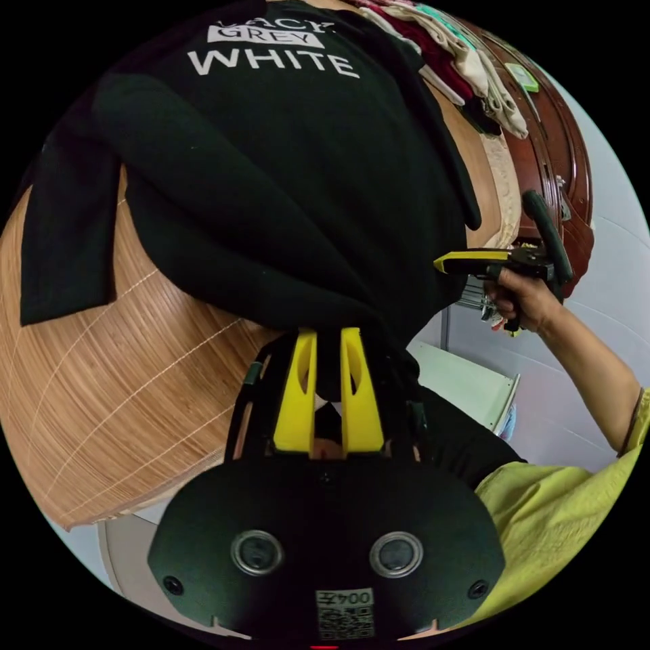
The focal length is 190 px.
The spot at (289, 185) and the spot at (210, 401): which of them is farther from the lens?
Answer: The spot at (210, 401)
Estimate how far from the lens the spot at (405, 188) is.
Answer: 209 mm
Of the spot at (179, 304) and the spot at (200, 446), which one is farther from the camera?
Answer: The spot at (200, 446)
the camera and the spot at (181, 405) less than 400 mm apart? Return a boolean.
Answer: True
What distance is the spot at (157, 349) from the camera at?
Answer: 147 mm
